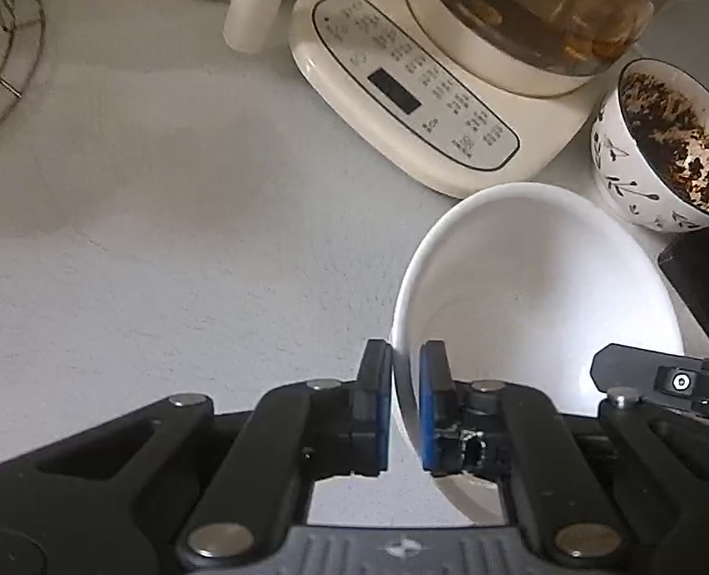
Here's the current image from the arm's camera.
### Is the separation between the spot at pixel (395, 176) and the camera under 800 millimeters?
yes

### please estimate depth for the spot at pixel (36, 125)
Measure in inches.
That's 11.2 inches.

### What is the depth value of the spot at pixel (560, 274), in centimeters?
It's 19.9 centimeters away.

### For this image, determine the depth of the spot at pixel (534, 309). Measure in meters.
Somewhere near 0.204 meters.

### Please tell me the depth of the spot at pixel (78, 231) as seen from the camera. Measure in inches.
Roughly 10.9 inches.

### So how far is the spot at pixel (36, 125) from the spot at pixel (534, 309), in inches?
Estimated: 10.1 inches.

